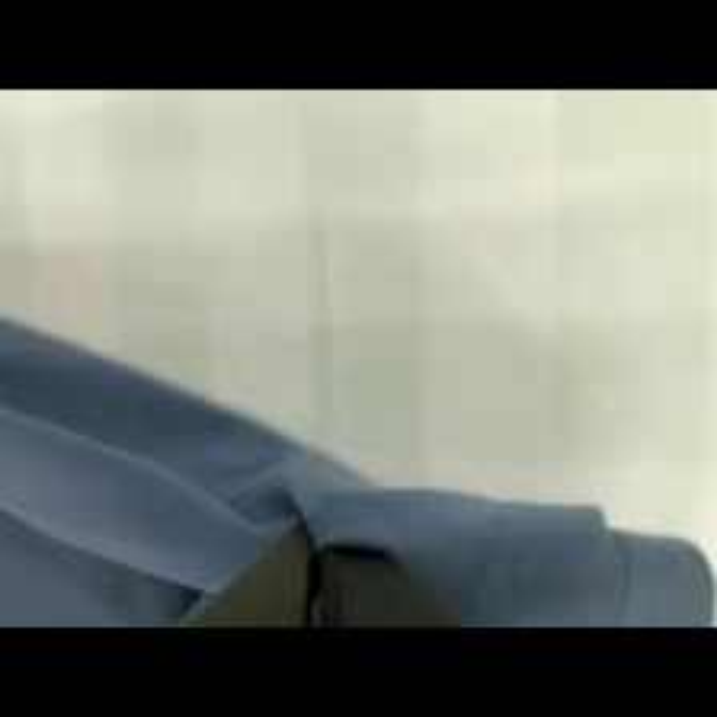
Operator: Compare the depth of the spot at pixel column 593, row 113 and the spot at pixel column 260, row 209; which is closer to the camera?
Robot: spot at pixel column 593, row 113
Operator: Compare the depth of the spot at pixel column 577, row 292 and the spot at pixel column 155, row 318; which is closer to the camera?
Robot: spot at pixel column 577, row 292
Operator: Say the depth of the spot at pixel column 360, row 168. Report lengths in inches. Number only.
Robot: 9.2
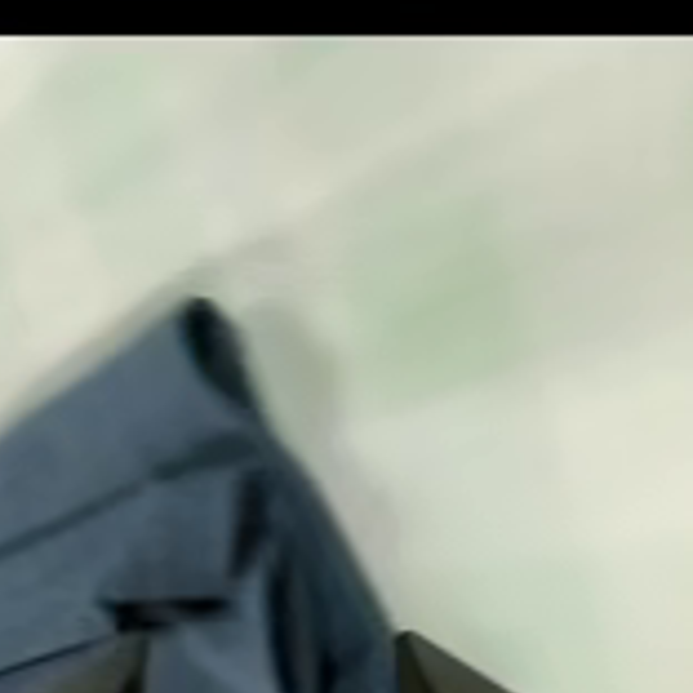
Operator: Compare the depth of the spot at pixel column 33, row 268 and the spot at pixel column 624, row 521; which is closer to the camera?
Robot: spot at pixel column 624, row 521
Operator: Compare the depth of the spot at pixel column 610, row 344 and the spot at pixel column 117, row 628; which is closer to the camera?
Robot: spot at pixel column 610, row 344
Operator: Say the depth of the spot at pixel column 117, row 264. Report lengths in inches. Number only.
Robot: 11.6
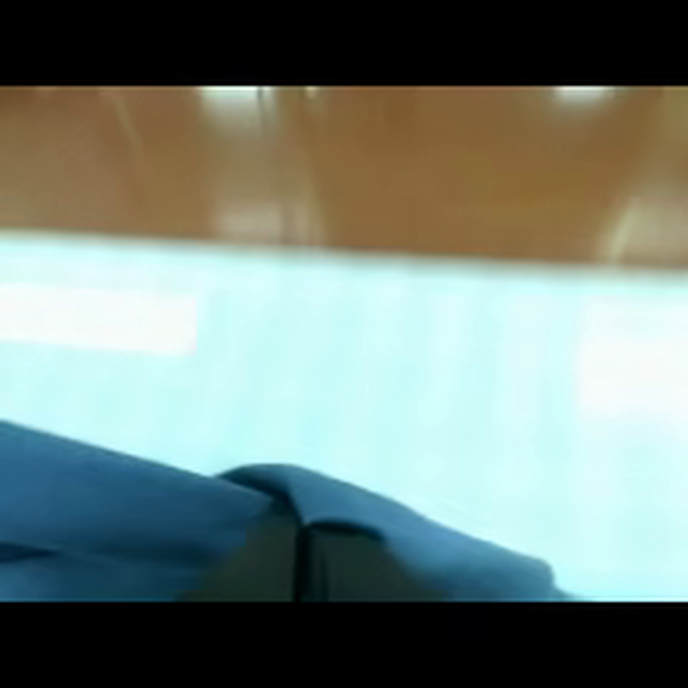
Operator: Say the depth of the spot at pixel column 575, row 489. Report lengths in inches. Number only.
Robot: 24.5
